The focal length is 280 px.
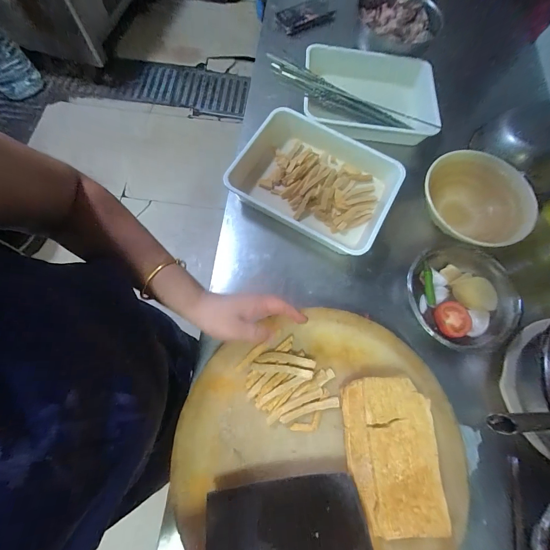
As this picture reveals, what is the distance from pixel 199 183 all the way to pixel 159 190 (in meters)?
0.32

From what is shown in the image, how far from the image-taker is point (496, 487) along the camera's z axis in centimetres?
46.2

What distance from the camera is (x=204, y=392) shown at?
422 millimetres

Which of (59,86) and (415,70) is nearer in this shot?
(415,70)

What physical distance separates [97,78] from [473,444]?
250.6 cm

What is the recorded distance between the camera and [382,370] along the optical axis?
0.45m

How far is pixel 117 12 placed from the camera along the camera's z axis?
1.85 m

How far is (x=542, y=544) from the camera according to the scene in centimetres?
39.0

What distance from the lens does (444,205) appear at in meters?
0.62

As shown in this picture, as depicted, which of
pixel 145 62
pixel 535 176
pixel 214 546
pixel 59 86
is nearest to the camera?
pixel 214 546

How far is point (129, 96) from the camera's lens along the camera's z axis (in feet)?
5.98

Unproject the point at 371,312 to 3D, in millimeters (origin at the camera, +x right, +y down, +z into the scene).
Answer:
(188, 72, 544)

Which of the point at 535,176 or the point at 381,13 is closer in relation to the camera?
the point at 535,176

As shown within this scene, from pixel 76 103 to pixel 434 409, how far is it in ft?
7.71

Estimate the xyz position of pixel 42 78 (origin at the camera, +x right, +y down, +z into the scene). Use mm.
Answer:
(-1369, -1157, 1653)

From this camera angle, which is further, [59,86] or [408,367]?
[59,86]

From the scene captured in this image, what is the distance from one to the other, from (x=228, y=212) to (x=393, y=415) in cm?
46.9

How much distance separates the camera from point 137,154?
185.5 centimetres

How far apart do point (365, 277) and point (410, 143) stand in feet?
1.19

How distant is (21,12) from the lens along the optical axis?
153.7 centimetres

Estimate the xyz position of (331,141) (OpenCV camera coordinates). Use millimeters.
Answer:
(128, -303, 638)

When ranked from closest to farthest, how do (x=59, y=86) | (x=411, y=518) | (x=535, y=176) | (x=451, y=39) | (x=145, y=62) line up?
(x=411, y=518) < (x=535, y=176) < (x=451, y=39) < (x=59, y=86) < (x=145, y=62)

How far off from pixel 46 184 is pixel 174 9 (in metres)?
2.25
